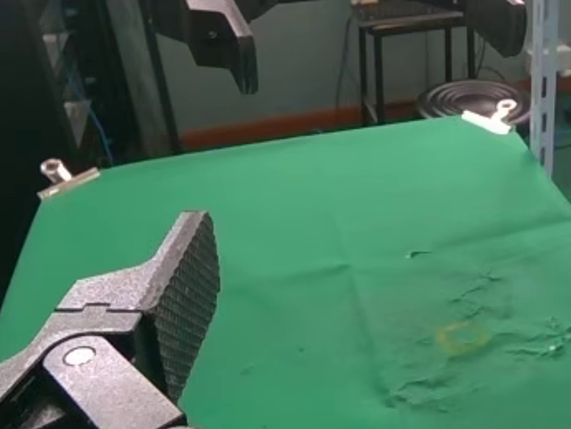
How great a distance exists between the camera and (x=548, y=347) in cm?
58.8

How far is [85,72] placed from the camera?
7.985 ft

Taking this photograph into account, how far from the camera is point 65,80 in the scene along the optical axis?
6.996 feet

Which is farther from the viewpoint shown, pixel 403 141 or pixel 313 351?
pixel 403 141

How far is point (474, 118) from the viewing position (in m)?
0.93

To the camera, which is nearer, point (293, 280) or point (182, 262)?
point (182, 262)

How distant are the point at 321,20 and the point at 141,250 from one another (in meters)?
1.97

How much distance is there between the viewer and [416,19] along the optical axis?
2250 mm

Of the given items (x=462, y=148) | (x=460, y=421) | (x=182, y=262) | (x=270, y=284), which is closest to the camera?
(x=182, y=262)

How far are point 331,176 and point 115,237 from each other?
25.2cm

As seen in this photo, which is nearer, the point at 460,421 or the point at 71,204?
the point at 460,421

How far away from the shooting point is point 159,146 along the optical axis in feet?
8.67

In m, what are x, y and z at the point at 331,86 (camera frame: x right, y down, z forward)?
(0.183, -0.487, 2.748)

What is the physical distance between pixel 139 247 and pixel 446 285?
0.33 meters

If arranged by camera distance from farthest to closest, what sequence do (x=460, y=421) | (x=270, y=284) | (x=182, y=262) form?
(x=270, y=284)
(x=460, y=421)
(x=182, y=262)

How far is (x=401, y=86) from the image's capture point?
275.0cm

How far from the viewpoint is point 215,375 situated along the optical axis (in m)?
0.63

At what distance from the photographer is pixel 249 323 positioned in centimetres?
67.4

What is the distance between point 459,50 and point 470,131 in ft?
6.21

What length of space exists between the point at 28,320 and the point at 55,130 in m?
1.24

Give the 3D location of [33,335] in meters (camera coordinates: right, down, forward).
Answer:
(-0.226, 0.110, 0.711)

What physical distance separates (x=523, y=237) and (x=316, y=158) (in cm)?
29.3

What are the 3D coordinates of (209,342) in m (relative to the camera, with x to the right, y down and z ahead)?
(-0.064, 0.112, 0.661)
